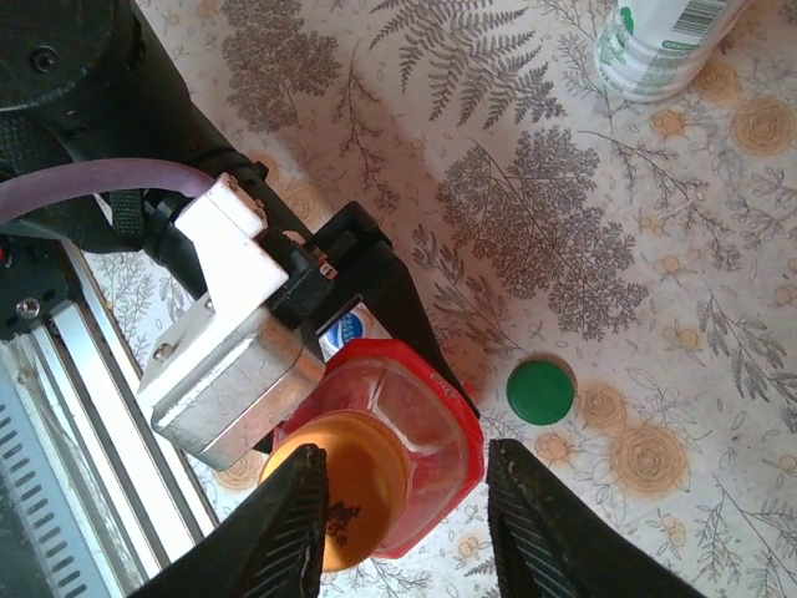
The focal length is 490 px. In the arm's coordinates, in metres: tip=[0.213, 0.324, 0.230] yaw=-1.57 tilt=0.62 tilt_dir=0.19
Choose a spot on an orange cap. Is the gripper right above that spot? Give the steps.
Orange cap: pixel (366, 455)
Where the gripper would land: (418, 454)
Offset right in the image ≈ -0.010 m
Offset up in the image ≈ 0.001 m
Image right, in the arm's axes = (cos(yaw), sin(yaw)) = (cos(-1.57), sin(-1.57)) = (0.001, -1.000)
Image up, in the arm's axes = (-sin(yaw), cos(yaw)) = (1.000, 0.001)
Move = offset right * image right + offset up * image up = -0.010 * (0.001, -1.000) + 0.001 * (1.000, 0.001) = (0.001, 0.010) m
Goal = tip + move = (0.213, 0.324) + (0.001, 0.010) = (0.214, 0.334) m
Length of the move = sqrt(0.001^2 + 0.010^2) = 0.010 m
Lined up (within 0.02 m)? 0.010 < 0.02, so yes
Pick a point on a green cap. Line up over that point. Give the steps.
Green cap: pixel (538, 386)
Where the gripper would land: (418, 454)
Offset right in the image ≈ 0.052 m
Offset up in the image ≈ 0.009 m
Image right, in the arm's axes = (cos(yaw), sin(yaw)) = (cos(-1.57), sin(-1.57)) = (0.001, -1.000)
Image up, in the arm's axes = (-sin(yaw), cos(yaw)) = (1.000, 0.001)
Move = offset right * image right + offset up * image up = 0.052 * (0.001, -1.000) + 0.009 * (1.000, 0.001) = (0.009, -0.052) m
Goal = tip + move = (0.213, 0.324) + (0.009, -0.052) = (0.222, 0.272) m
Length of the move = sqrt(0.009^2 + (-0.052)^2) = 0.053 m
Lined up already (within 0.02 m)? 0.053 >= 0.02, so no
